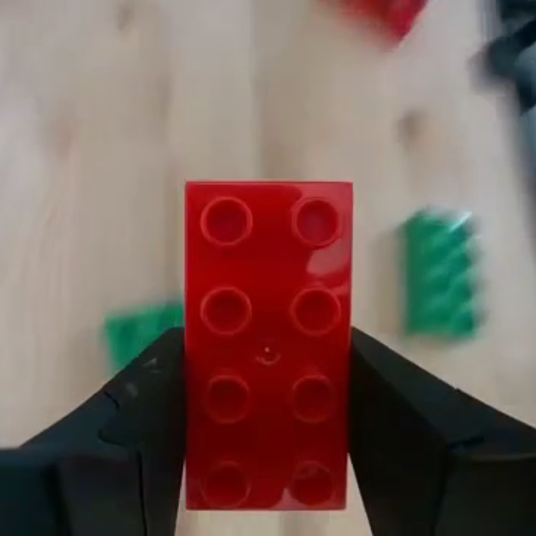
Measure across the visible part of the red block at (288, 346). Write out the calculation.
True size ≈ 3.2 cm
Opposite edges: (185, 346), (350, 346)
Size in pixels = 350 − 185 = 165 px
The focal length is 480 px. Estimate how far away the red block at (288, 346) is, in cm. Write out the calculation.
Depth = focal length × true size / size in pixels = 480 × 3.2 / 165 = 9.3 cm
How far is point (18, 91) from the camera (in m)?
0.22
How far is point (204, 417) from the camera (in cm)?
8.8
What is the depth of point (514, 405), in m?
0.25
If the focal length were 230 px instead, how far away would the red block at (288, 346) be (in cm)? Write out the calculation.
Depth = focal length × true size / size in pixels = 230 × 3.2 / 165 = 4.5 cm
